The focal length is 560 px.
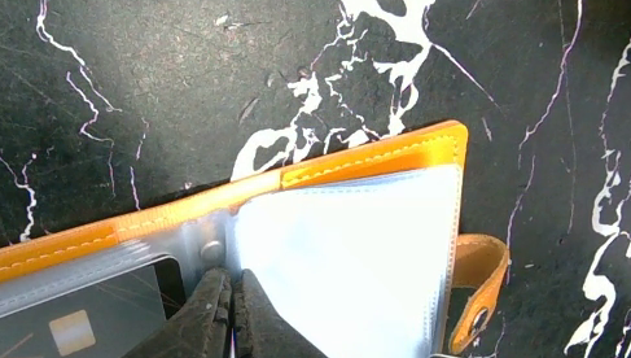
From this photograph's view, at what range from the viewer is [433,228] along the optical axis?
16.4 cm

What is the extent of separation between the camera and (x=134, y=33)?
0.11 m

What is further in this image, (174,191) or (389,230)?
(389,230)

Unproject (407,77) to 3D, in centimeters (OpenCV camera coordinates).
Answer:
(2.3, -2.6, 15.0)

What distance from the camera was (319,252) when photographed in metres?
0.15

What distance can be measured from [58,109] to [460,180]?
4.62 inches

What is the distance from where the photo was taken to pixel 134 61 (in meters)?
0.11

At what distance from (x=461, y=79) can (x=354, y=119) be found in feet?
0.11

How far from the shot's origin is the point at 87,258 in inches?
4.89

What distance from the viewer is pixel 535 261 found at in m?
0.22

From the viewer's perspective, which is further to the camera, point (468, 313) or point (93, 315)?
point (468, 313)

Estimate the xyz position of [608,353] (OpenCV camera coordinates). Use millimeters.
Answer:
(142, 86, 289)

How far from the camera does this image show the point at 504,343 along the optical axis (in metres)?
0.24

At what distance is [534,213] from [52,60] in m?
0.17

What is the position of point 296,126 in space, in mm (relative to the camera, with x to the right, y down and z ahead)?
(-5, -13, 140)

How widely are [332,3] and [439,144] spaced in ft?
0.18

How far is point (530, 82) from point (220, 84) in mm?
97

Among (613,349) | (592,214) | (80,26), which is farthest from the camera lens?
(613,349)

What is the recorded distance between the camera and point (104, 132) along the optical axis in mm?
116

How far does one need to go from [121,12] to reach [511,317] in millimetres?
189

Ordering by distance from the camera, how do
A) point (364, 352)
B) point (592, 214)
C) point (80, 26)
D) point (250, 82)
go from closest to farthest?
point (80, 26), point (250, 82), point (364, 352), point (592, 214)

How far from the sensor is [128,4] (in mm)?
108

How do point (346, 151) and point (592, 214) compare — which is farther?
point (592, 214)
